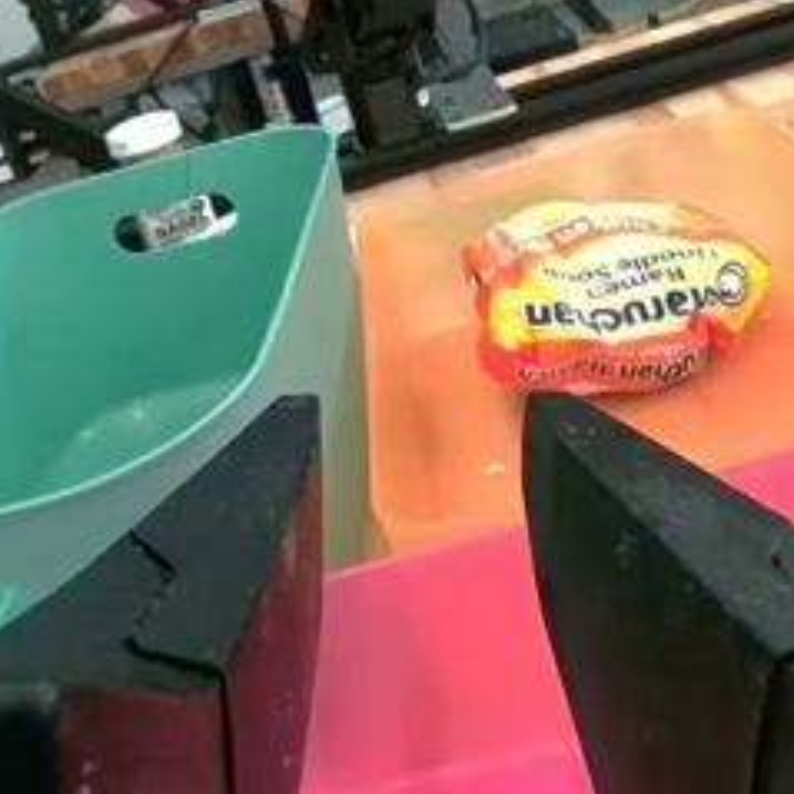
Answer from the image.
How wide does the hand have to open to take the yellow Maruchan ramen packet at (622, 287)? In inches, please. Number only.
4.4
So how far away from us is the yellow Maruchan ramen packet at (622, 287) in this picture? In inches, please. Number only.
16.5
